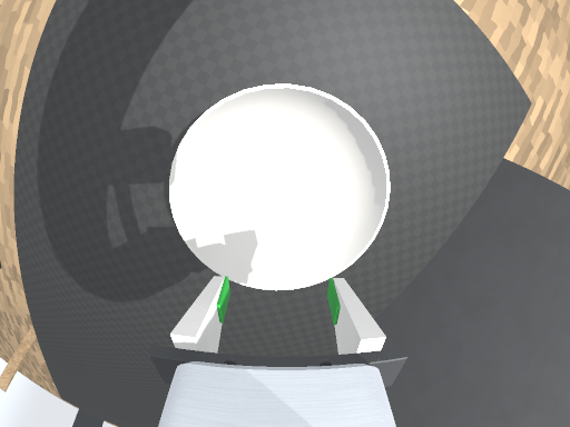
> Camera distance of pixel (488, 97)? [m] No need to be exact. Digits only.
0.22
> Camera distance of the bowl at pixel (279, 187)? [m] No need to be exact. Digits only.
0.26
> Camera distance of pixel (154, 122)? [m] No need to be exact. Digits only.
0.22
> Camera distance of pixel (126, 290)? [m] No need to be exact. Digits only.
0.32
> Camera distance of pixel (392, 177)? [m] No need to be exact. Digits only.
0.26
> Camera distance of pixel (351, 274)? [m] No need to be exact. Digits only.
0.32
